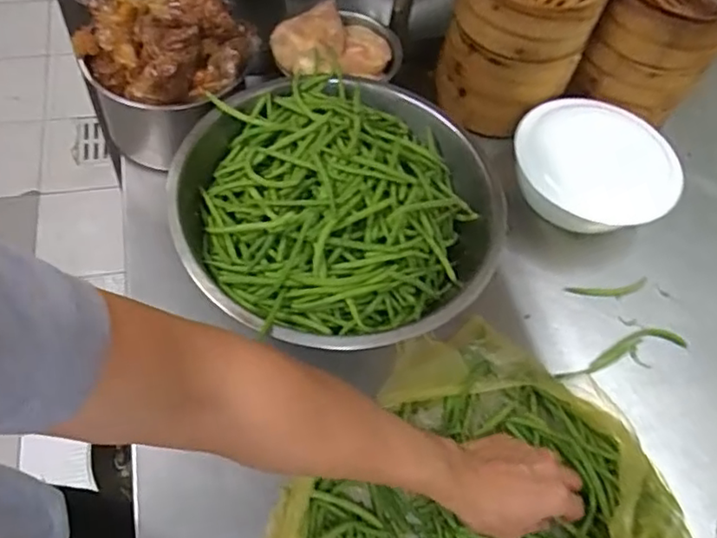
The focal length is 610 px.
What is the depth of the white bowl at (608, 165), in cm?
74.1
